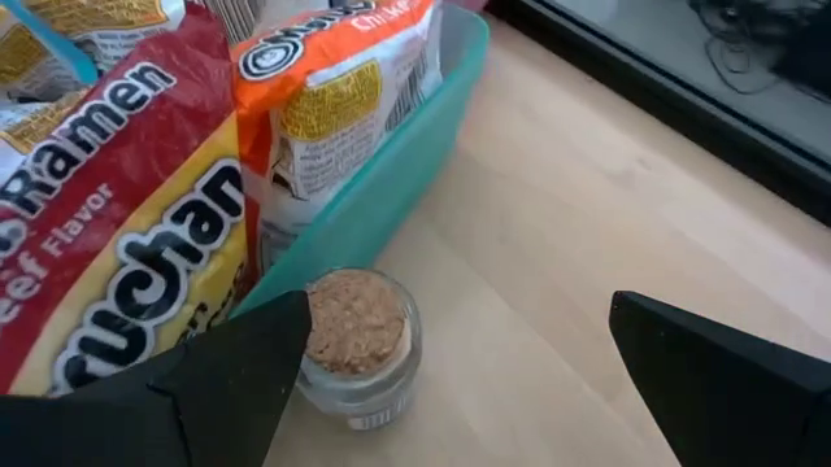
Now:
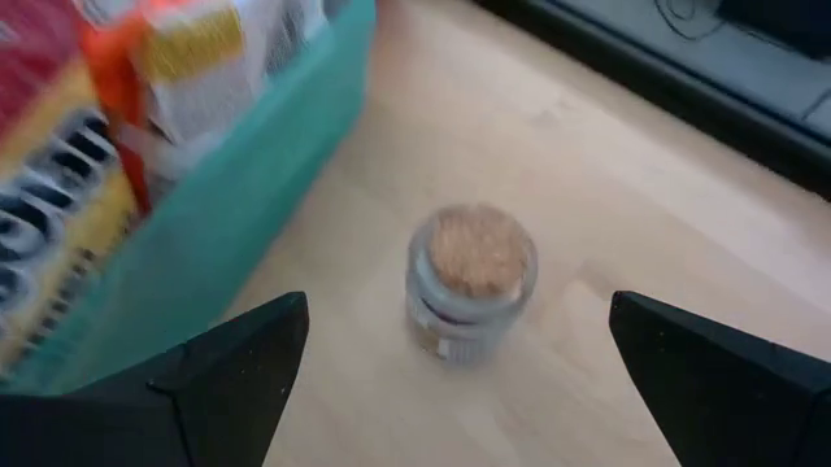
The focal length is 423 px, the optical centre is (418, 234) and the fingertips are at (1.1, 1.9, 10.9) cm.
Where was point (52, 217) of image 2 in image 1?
[181, 270]
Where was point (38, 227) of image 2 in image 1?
[167, 280]
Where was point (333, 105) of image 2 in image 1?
[430, 156]
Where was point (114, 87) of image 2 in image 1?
[256, 140]
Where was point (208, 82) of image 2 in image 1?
[340, 137]
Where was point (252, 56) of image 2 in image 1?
[381, 112]
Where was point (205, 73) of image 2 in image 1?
[340, 128]
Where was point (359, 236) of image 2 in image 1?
[436, 284]
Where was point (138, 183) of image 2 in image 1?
[252, 234]
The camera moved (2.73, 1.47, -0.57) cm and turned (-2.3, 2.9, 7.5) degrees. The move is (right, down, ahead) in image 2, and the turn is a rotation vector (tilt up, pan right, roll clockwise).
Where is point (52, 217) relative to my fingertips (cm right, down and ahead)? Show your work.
Match in image 1: (181, 270)
Lens distortion: small
With the camera's turn undone = (181, 270) rotated by (2.3, -2.9, -7.5) degrees = (159, 287)
Parallax in x = 159 - 52 = 107 px
Pixels from centre = 159 - 418 = -259 px
Depth = (focal length × move right - pixels from centre × move ahead) / parallax = (423 × 2.73 - (-259) × (-0.57)) / 107 = (1154.79 - 147.63) / 107 = 1007.16 / 107 = 9.4 cm
Right of the camera = (x - centre x) × depth / focal length = (52 - 418) × 9.4 / 423 = -8.1 cm
Down from the camera = (y - centre y) × depth / focal length = (217 - 234) × 9.4 / 423 = -0.4 cm
From the fingertips = (right, down, depth) - fingertips = (-8.1, -0.4, 9.4) - (1.1, 1.9, 10.9) = (-9.2, -2.3, -1.5) cm
Between the fingers? no
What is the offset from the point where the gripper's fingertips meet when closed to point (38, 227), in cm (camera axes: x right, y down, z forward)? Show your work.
Match in image 1: (167, 280)
Lens distortion: small
With the camera's turn undone = (167, 280) rotated by (2.3, -2.9, -7.5) degrees = (146, 299)
Parallax in x = 146 - 38 = 108 px
Pixels from centre = 146 - 418 = -272 px
Depth = (focal length × move right - pixels from centre × move ahead) / parallax = (423 × 2.73 - (-272) × (-0.57)) / 108 = (1154.79 - 155.04) / 108 = 999.75 / 108 = 9.3 cm
Right of the camera = (x - centre x) × depth / focal length = (38 - 418) × 9.3 / 423 = -8.4 cm
Down from the camera = (y - centre y) × depth / focal length = (227 - 234) × 9.3 / 423 = -0.2 cm
From the fingertips = (right, down, depth) - fingertips = (-8.4, -0.2, 9.3) - (1.1, 1.9, 10.9) = (-9.5, -2.1, -1.6) cm
Between the fingers? no
